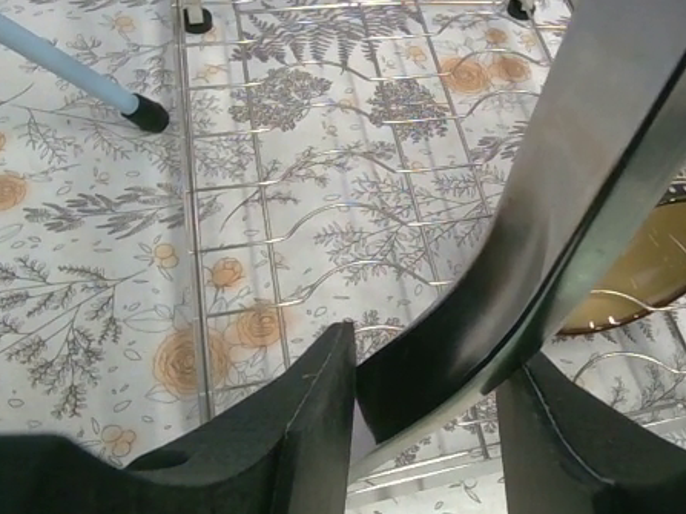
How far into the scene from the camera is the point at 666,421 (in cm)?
35.5

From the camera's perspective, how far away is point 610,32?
2.73 inches

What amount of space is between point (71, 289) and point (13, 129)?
12.6 cm

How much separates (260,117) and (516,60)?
8.15 inches

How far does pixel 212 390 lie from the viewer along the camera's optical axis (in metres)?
0.359

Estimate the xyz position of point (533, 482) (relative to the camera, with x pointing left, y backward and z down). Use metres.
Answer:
(-0.026, -0.088, 0.031)

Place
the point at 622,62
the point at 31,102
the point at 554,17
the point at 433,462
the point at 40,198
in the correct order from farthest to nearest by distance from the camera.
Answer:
the point at 554,17 → the point at 31,102 → the point at 40,198 → the point at 433,462 → the point at 622,62

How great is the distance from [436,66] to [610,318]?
240 millimetres

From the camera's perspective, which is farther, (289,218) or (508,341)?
(289,218)

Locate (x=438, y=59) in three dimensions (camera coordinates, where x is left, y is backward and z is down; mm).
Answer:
(-74, -501, -152)

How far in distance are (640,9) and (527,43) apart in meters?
0.492

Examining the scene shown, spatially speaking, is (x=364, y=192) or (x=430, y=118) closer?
(x=364, y=192)

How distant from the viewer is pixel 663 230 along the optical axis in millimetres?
303

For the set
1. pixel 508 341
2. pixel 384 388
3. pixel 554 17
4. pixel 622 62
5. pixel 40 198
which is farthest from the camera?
pixel 554 17

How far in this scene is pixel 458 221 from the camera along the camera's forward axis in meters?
0.422

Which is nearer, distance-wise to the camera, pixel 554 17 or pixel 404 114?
pixel 404 114

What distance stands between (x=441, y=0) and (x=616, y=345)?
32.2cm

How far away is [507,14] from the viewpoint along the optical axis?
1.758ft

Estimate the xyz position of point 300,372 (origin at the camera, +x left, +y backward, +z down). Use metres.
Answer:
(0.007, -0.113, 0.019)

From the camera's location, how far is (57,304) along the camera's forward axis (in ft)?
1.249

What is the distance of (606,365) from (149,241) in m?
0.278

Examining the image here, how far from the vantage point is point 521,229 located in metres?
0.092

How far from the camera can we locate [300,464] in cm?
8.0
